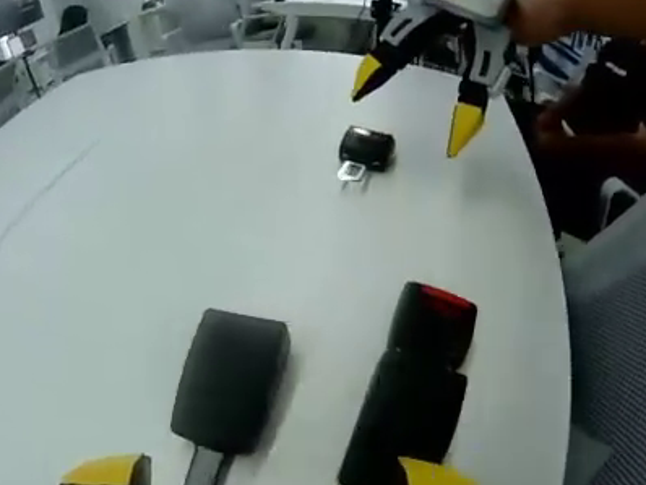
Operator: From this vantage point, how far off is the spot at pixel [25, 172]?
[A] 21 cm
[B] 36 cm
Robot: B
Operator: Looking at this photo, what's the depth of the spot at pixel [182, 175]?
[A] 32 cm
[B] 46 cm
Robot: A
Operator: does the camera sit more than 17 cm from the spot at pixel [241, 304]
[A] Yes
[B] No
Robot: A
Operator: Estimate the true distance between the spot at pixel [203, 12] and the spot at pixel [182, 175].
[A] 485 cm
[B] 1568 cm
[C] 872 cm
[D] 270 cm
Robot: D
